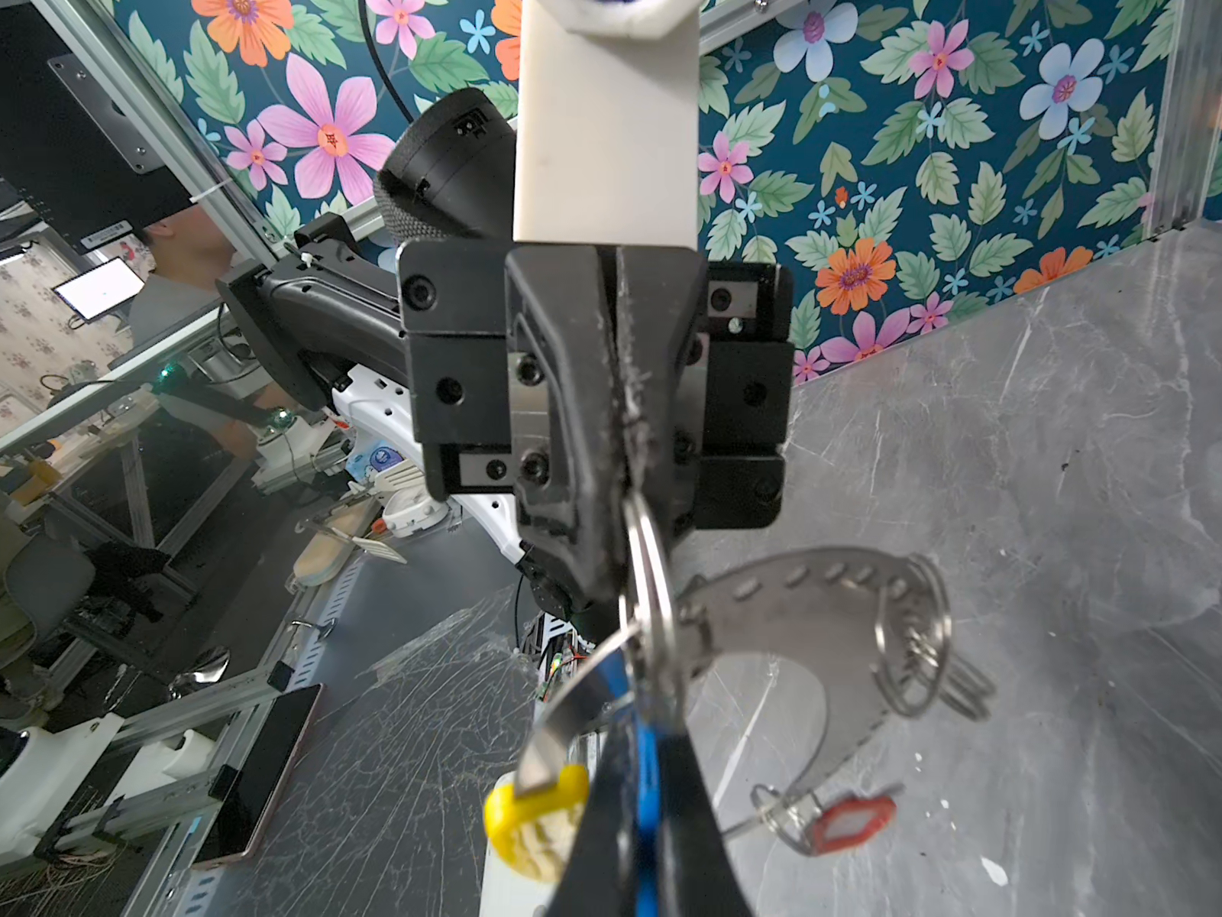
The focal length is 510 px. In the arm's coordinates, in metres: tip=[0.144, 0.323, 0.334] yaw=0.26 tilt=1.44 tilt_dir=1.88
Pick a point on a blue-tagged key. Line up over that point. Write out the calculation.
Blue-tagged key: pixel (644, 801)
Where the gripper would land: below the image
Offset right in the image ≈ 0.008 m
Offset up in the image ≈ -0.018 m (as if seen from straight overhead; perspective puts the point's pixel above the landing spot)
Image right, in the arm's axes = (cos(yaw), sin(yaw)) = (cos(0.26), sin(0.26)) = (0.966, 0.257)
Image up, in the arm's axes = (-sin(yaw), cos(yaw)) = (-0.257, 0.966)
Move = offset right × image right + offset up × image up = 0.008 × (0.966, 0.257) + (-0.018) × (-0.257, 0.966) = (0.012, -0.015) m
New position = tip + move = (0.144, 0.323) + (0.012, -0.015) = (0.156, 0.308) m
Distance to move = √(0.012² + (-0.015)²) = 0.019 m
Lined up already (within 0.02 m)? 0.019 < 0.02, so yes
